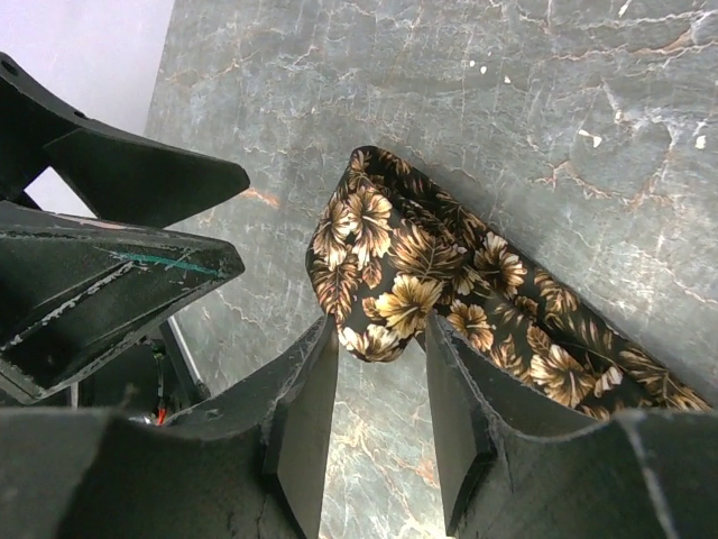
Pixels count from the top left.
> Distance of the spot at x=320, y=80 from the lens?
28.5 cm.
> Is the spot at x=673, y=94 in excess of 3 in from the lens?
Yep.
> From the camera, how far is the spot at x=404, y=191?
20.7 cm.
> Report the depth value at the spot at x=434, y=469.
21.0 cm.
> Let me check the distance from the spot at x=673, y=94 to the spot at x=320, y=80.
19.4 cm.
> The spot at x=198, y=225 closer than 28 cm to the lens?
Nope.
